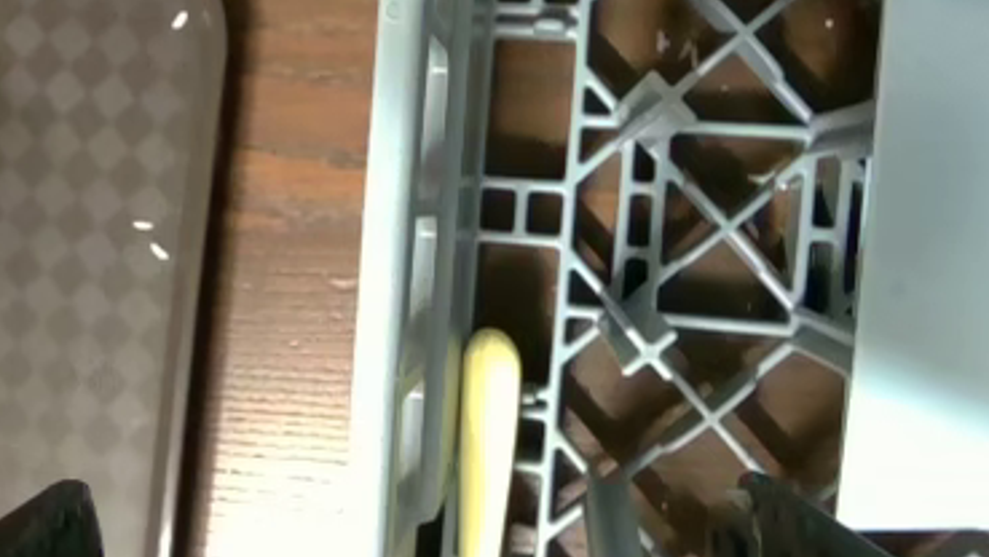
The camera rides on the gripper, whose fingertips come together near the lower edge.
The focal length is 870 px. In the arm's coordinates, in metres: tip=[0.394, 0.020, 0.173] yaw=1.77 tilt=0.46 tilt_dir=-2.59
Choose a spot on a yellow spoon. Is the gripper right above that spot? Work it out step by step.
Yellow spoon: pixel (491, 357)
Spot straight below the gripper: (491, 361)
Offset right in the image ~ 0.000 m
Offset up in the image ~ 0.001 m
Image right, in the arm's axes = (cos(yaw), sin(yaw)) = (cos(1.77), sin(1.77)) = (-0.198, 0.980)
Image up, in the arm's axes = (-sin(yaw), cos(yaw)) = (-0.980, -0.198)
Move = offset right * image right + offset up * image up = 0.000 * (-0.198, 0.980) + 0.001 * (-0.980, -0.198) = (-0.001, 0.000) m
Goal = tip + move = (0.394, 0.020) + (-0.001, 0.000) = (0.393, 0.020) m
Length of the move = sqrt((-0.001)**2 + 0.000**2) = 0.001 m
Lined up (within 0.02 m)? 0.001 < 0.02, so yes
